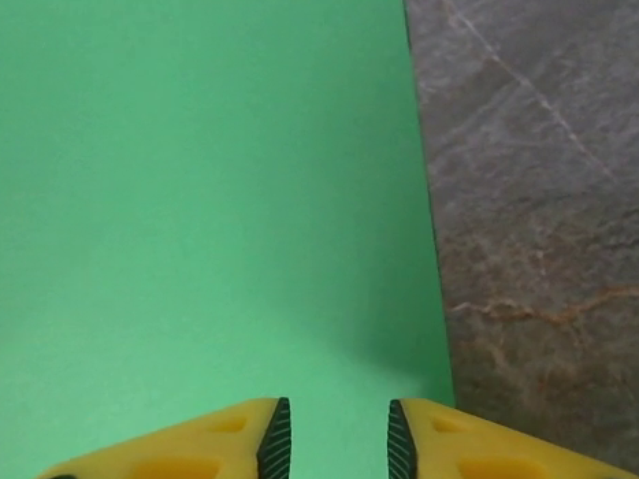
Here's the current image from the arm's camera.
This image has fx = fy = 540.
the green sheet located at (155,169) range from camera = 11 cm
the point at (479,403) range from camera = 9 cm
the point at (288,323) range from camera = 10 cm
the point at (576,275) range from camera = 7 cm
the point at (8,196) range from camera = 12 cm
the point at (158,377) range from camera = 12 cm
